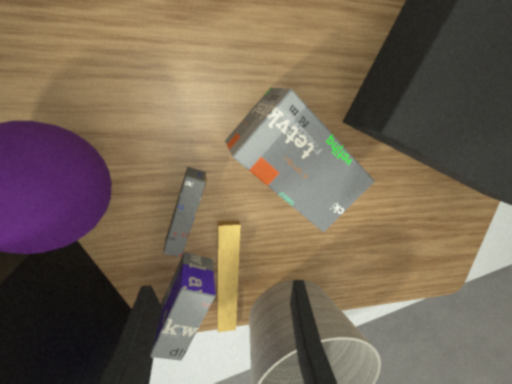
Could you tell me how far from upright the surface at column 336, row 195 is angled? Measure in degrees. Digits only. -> 90
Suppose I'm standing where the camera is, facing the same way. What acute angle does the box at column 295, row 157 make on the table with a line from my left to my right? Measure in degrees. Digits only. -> 43
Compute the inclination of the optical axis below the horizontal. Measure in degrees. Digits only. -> 65
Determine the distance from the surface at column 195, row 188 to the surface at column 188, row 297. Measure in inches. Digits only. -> 3
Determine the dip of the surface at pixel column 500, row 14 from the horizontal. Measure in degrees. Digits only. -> 0
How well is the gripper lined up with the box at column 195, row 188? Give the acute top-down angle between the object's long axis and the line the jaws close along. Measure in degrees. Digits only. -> 68
